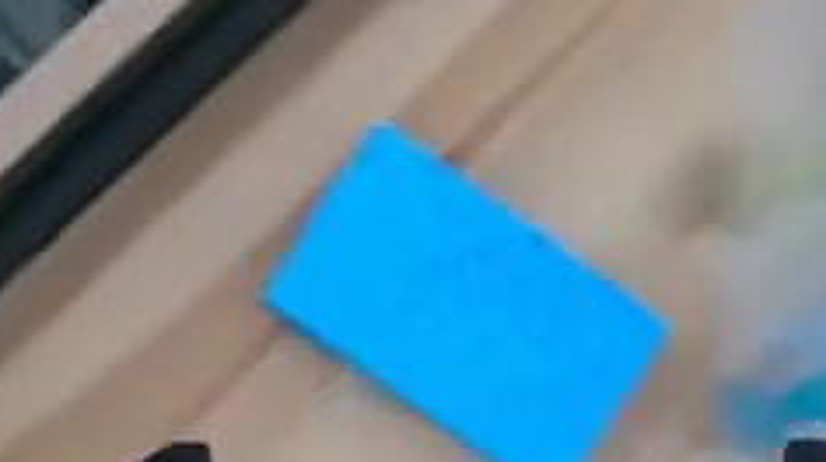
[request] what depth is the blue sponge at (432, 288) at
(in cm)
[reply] 32.5cm
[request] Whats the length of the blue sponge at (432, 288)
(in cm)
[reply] 10.5cm
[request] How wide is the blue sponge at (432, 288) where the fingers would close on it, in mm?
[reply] 61mm
